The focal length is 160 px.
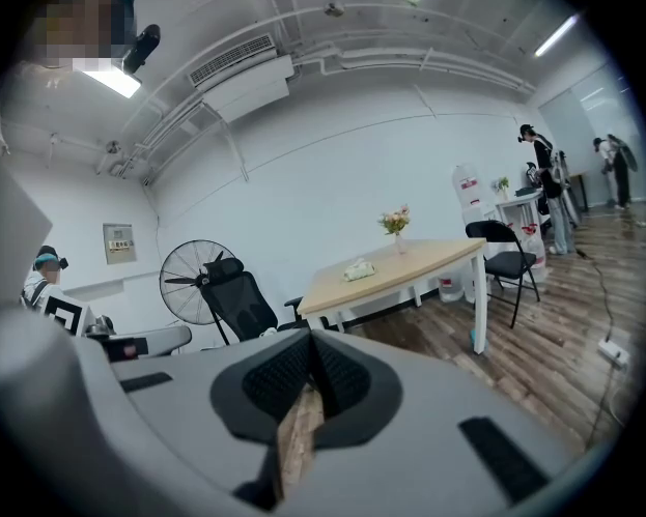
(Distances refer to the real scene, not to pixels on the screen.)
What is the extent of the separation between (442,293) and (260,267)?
2023mm

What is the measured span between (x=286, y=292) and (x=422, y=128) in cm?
260.3

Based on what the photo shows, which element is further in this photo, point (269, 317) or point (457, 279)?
point (457, 279)

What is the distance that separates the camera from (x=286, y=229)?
1.647m

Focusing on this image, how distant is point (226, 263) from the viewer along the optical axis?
1.082 m

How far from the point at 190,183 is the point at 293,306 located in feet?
7.198

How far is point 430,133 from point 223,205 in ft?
9.003

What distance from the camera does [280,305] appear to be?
174.1 centimetres

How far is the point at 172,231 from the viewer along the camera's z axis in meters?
1.744

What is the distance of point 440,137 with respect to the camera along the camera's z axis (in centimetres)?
141.7

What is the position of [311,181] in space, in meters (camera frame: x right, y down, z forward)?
(-0.119, -0.827, 1.580)

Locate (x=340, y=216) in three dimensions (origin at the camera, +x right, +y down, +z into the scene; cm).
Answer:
(18.5, -44.3, 159.5)

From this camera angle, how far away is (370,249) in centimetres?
160.6

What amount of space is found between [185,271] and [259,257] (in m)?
0.786

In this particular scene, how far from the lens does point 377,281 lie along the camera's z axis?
0.683 m

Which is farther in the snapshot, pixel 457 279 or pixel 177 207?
pixel 177 207

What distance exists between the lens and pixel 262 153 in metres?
1.576

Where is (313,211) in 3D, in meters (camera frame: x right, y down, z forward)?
(-0.097, -0.493, 1.610)

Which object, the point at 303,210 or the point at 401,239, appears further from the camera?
the point at 303,210

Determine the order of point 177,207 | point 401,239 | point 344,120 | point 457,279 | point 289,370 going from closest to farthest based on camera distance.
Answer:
point 289,370 < point 401,239 < point 457,279 < point 344,120 < point 177,207

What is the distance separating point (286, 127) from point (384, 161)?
1.218 metres

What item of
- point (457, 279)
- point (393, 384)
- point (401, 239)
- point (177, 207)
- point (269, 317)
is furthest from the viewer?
point (177, 207)

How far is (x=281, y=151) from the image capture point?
1.563 meters
